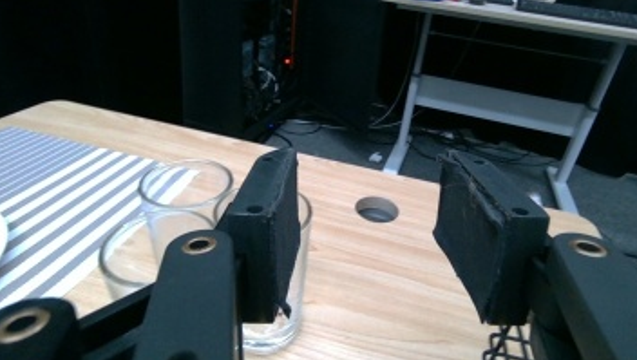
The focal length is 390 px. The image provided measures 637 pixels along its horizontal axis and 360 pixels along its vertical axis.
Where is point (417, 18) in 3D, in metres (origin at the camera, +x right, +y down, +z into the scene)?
(0.471, -0.769, 1.827)

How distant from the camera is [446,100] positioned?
1.755 metres

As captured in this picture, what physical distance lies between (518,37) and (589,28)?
21.04 inches

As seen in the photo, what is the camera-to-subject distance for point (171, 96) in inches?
58.69

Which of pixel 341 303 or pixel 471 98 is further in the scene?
pixel 471 98

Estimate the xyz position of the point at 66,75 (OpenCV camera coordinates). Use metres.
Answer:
(-0.880, -0.368, 1.392)

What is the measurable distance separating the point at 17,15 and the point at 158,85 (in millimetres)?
439

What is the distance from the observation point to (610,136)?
174.6 centimetres

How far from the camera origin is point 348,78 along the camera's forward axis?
1750 mm

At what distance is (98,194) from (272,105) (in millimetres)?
1533

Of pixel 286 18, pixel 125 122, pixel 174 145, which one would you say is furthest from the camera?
pixel 286 18

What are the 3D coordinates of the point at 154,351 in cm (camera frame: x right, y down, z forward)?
(-2.1, 2.2, 5.1)

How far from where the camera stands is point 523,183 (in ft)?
5.648

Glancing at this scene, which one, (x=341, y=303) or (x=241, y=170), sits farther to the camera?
(x=241, y=170)

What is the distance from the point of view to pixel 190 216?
0.249 m

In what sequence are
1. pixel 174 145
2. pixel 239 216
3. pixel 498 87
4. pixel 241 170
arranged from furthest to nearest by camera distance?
pixel 498 87
pixel 174 145
pixel 241 170
pixel 239 216

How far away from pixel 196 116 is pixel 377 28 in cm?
82.7

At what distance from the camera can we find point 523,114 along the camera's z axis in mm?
1665

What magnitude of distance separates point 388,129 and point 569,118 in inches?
32.72

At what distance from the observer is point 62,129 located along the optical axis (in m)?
0.563

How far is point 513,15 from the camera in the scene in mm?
1175

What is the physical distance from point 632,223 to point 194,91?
5.976ft

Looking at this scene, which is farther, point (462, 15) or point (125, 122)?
point (462, 15)
